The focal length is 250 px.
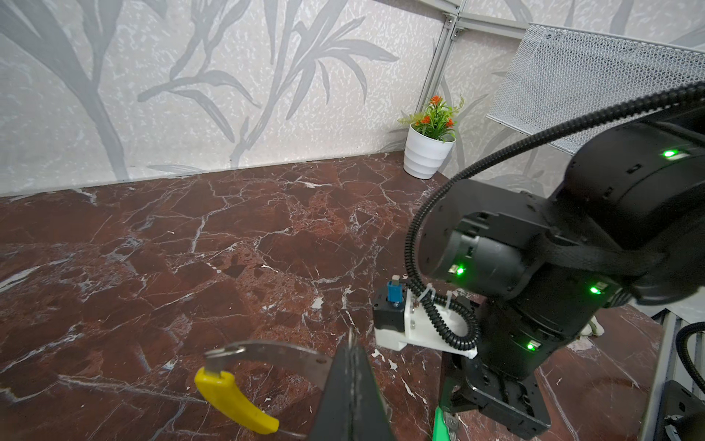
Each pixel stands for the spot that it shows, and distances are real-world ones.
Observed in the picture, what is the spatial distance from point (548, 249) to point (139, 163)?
2.120 ft

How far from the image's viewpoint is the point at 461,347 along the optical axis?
0.20 m

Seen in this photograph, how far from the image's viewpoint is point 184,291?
0.33 metres

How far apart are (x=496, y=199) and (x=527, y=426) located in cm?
16.5

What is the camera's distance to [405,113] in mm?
833

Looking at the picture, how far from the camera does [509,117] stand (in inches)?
23.20

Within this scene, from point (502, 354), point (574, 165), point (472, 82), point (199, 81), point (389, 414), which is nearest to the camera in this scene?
point (574, 165)

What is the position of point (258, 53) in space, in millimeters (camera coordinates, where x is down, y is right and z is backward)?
(-315, -188, -503)

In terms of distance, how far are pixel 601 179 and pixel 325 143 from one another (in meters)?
0.63

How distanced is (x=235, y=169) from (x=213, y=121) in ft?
0.33

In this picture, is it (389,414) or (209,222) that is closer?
(389,414)

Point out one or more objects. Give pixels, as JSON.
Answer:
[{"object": "yellow sleeve", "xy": [232, 401]}, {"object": "keyring", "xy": [274, 353]}]

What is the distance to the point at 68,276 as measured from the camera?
0.31 metres

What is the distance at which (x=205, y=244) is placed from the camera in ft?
1.28

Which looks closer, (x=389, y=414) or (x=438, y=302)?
(x=438, y=302)

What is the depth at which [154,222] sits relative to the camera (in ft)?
1.31

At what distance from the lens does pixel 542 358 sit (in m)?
0.19

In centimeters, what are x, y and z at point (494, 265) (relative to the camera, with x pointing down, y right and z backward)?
(2.7, 8.9, -15.4)
